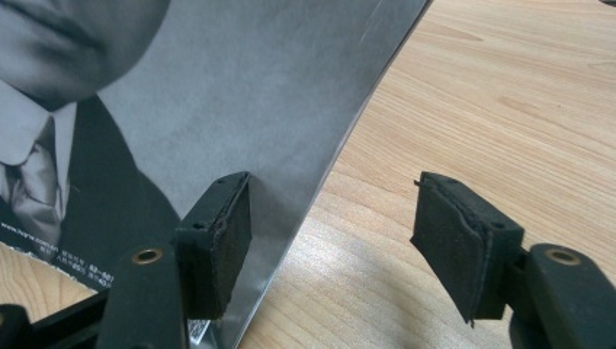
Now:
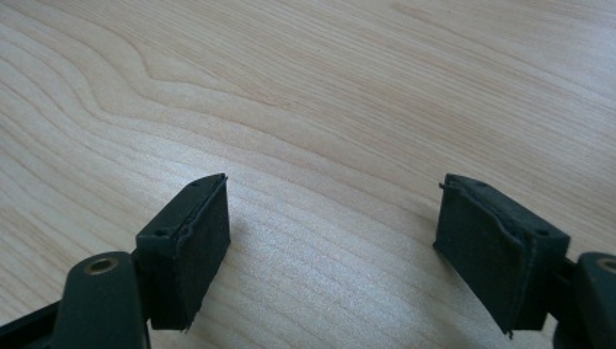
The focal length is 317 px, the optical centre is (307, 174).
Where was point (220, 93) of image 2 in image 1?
[345, 177]
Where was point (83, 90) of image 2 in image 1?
hidden
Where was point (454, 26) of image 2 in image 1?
[561, 121]
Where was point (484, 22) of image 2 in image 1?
[595, 117]
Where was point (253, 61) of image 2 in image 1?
[371, 150]
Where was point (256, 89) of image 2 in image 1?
[375, 175]
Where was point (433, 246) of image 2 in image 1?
on the gripper
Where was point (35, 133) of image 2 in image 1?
hidden
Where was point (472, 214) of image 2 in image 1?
on the gripper
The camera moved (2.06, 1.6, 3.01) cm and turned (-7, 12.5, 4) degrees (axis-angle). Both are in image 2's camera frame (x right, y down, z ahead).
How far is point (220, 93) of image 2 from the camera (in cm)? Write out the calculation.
Match in image 1: (345, 177)
Lens distortion: small
With the camera's turn undone = (345, 177) rotated by (7, -12.5, -4) degrees = (274, 138)
Disparity in x = 274 − 220 = 54 px
Pixels from centre = 274 − 307 = -33 px
Depth = (focal length × move right − pixels from centre × move ahead) ÷ disparity = (317 × 2.06 − (-33) × 3.01) ÷ 54 = (653.02 − (-99.33)) ÷ 54 = 752.35 ÷ 54 = 13.9 cm
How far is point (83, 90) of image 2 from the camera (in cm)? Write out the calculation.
Match in image 1: hidden, so can't triangulate
Estimated depth ≈ 13.7 cm
